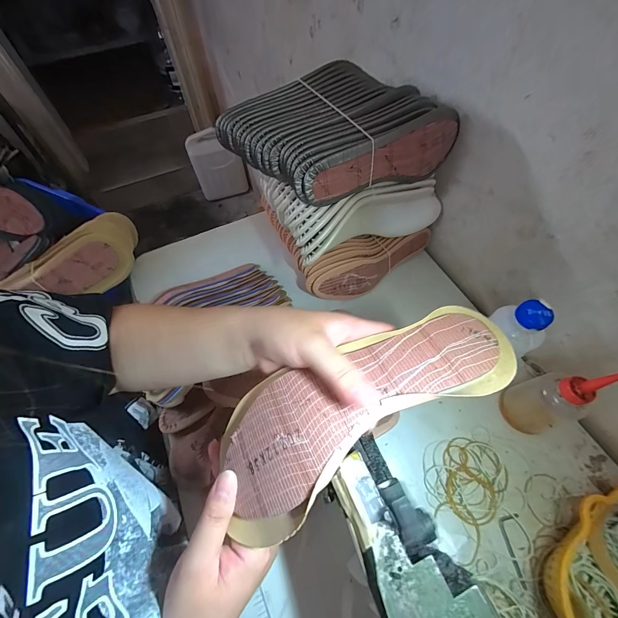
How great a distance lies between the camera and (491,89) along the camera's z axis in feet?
1.118

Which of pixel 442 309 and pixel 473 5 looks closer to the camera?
pixel 442 309

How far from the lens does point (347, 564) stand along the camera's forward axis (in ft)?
1.154

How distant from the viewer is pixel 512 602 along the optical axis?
323mm

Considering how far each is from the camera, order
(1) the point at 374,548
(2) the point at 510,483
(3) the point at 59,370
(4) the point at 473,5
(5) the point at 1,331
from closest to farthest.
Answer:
1. (1) the point at 374,548
2. (5) the point at 1,331
3. (3) the point at 59,370
4. (4) the point at 473,5
5. (2) the point at 510,483

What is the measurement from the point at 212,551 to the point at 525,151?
1.595 feet

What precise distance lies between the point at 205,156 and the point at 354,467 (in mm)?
1702

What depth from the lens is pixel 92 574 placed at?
20.3 centimetres

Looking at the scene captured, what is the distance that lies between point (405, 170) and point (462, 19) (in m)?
0.160

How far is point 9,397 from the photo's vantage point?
25.4 centimetres

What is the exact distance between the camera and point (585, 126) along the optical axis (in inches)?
11.38

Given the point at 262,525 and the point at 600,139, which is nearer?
the point at 262,525

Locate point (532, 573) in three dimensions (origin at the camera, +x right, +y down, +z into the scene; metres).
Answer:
(0.250, 0.295, 0.339)

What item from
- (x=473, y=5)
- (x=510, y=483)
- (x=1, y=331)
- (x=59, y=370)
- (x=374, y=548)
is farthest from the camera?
(x=510, y=483)

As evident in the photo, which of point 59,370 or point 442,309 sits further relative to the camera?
point 59,370

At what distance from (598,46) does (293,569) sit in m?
0.602

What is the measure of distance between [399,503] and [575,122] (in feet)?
1.252

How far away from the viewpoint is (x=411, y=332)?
24.3 centimetres

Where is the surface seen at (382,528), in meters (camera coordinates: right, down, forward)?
(0.053, 0.158, 0.219)

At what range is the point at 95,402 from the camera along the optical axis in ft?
1.031

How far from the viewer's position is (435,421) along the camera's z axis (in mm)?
426

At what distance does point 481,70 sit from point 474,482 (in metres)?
0.489

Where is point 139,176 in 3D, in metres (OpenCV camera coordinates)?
(-0.929, -0.723, 1.662)
